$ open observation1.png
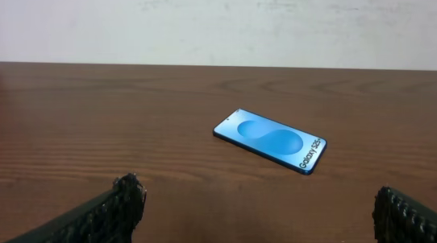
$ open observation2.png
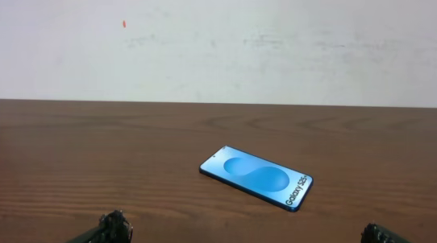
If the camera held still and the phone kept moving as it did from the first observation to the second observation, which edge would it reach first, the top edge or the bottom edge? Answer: the bottom edge
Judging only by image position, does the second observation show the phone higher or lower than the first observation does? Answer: lower
